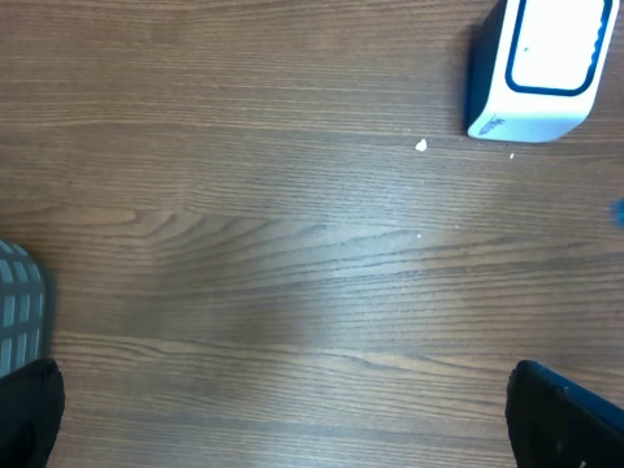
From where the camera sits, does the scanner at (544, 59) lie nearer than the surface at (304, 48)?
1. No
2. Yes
2
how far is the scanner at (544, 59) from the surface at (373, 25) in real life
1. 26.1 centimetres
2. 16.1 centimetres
2
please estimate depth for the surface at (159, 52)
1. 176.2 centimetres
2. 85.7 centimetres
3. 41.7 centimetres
3
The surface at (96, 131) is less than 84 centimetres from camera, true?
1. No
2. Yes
2
